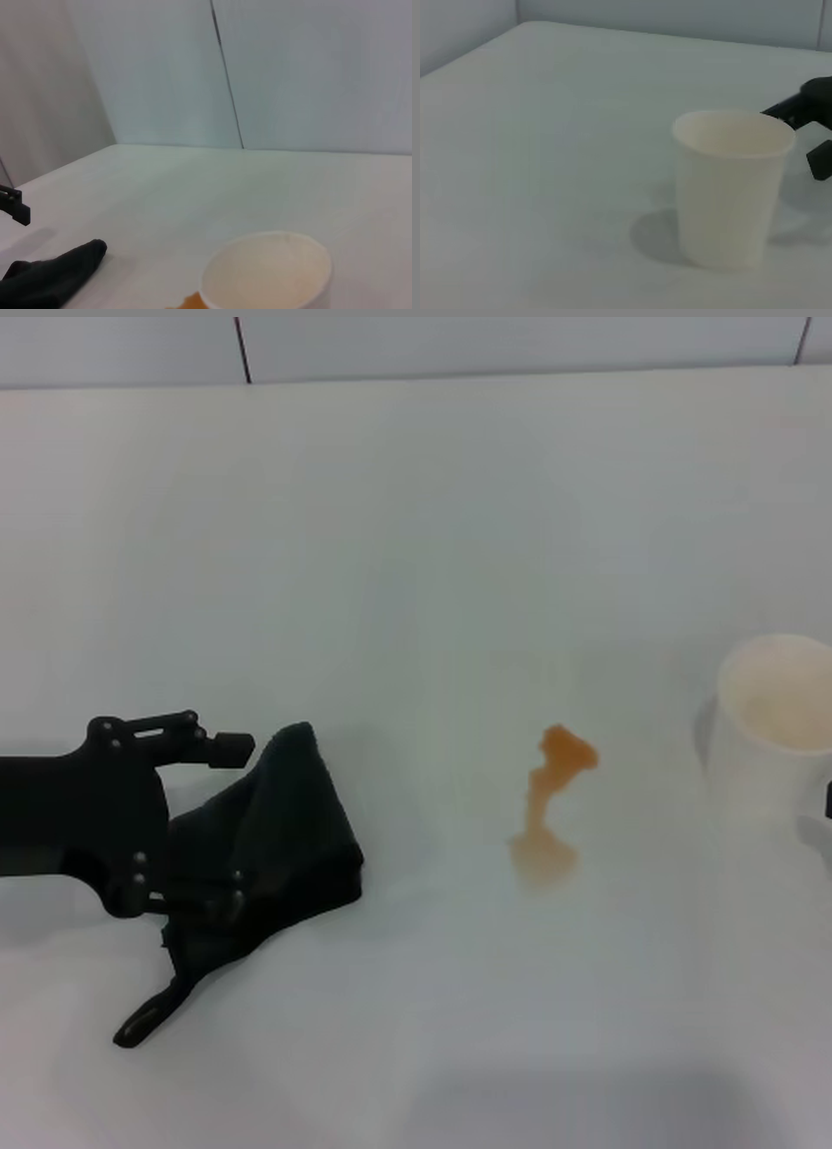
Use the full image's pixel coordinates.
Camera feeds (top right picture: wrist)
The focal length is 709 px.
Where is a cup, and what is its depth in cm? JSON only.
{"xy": [732, 185], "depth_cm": 38.9}
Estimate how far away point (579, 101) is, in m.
0.67
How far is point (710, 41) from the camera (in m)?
0.87
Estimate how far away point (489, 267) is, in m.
0.42
